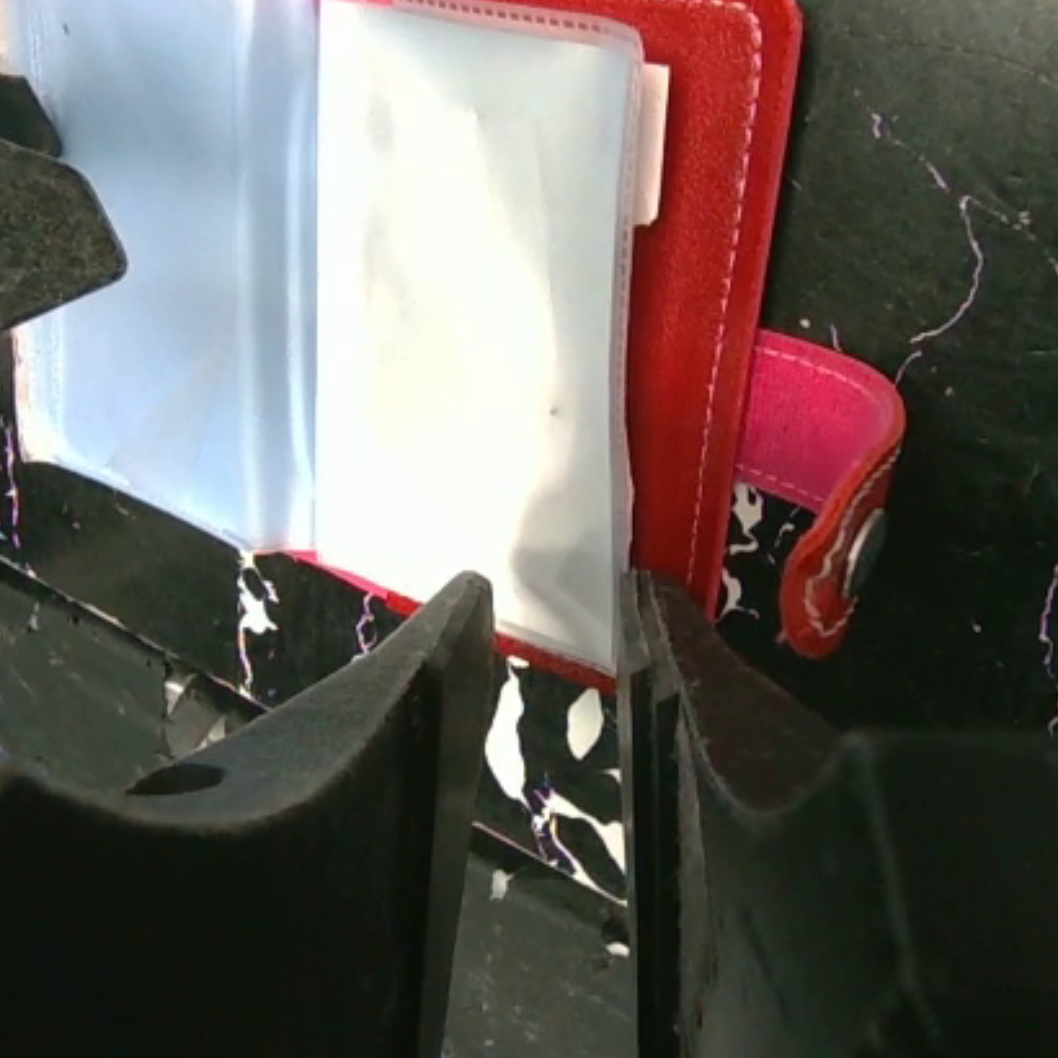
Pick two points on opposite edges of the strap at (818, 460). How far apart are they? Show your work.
Real span ≈ 3.7 cm
Opposite edges: (790, 642), (835, 352)
Span in pixels = √((835 − 790)² + (642 − 352)²) = 293 px
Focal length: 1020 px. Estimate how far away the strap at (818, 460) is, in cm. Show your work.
Distance = focal length × real span / span in pixels = 1020 × 3.7 / 293 = 12.9 cm
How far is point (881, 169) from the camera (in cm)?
12.0
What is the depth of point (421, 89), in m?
0.138
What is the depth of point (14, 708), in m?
0.283
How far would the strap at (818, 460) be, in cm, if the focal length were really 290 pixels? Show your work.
Distance = focal length × real span / span in pixels = 290 × 3.7 / 293 = 3.7 cm
